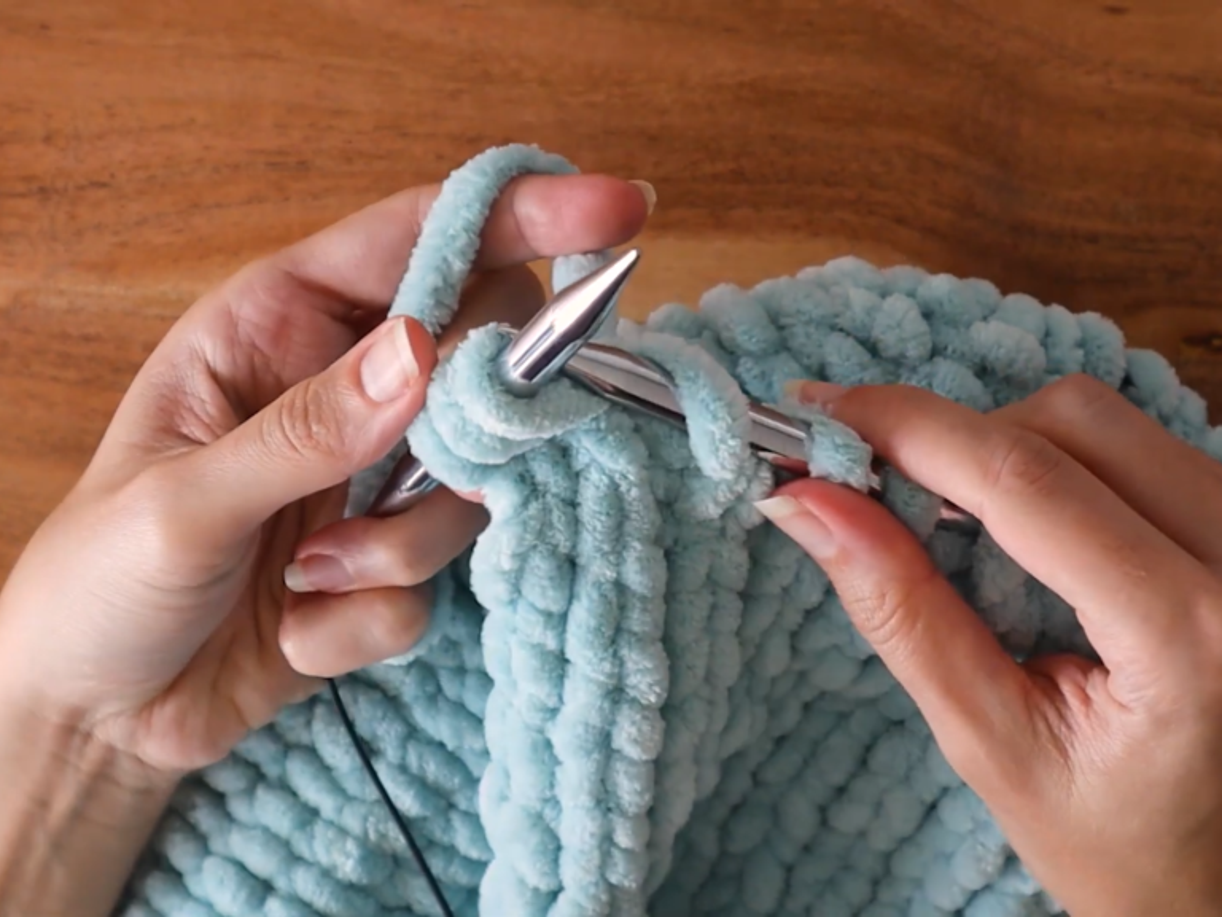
depth at the metal knitting needle tip at [527, 358]: 11.0 inches.
the metal knitting needle tip at [527, 358] aperture needed: 0.4 inches.
the knitting needle at [762, 417] depth from viewpoint: 12.1 inches.
estimated 3D distance, the knitting needle at [762, 417] to the metal knitting needle tip at [527, 358]: 2.1 inches.
